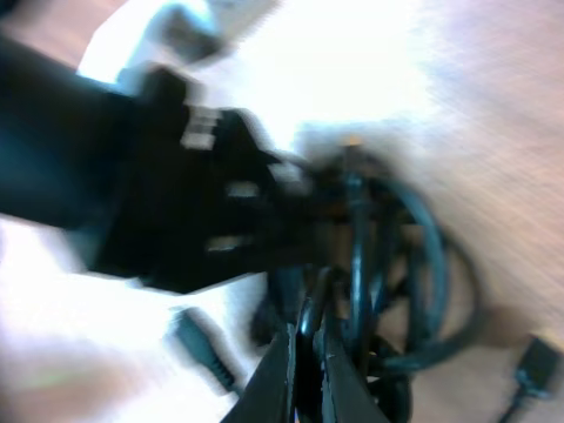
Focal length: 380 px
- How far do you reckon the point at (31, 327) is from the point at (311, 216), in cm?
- 28.6 cm.
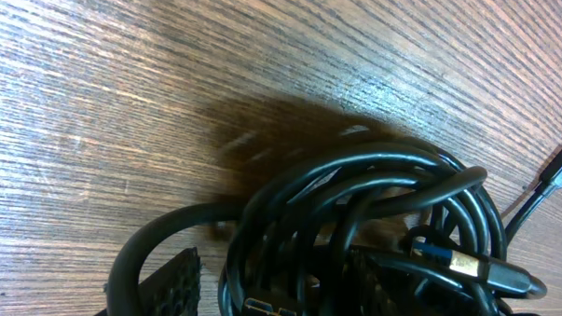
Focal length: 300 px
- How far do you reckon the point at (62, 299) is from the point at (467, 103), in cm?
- 16.7 cm.
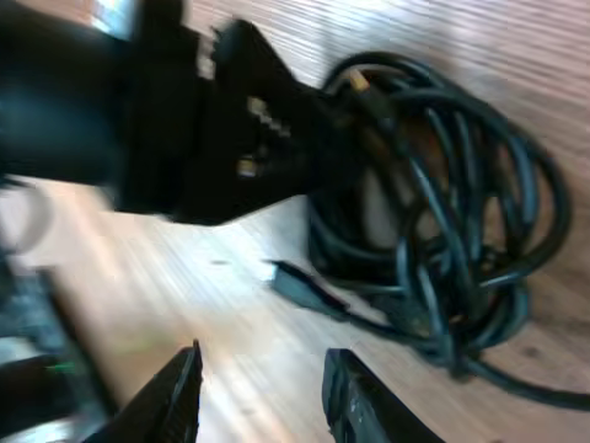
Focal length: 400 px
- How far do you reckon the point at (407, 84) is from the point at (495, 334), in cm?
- 10.6 cm.
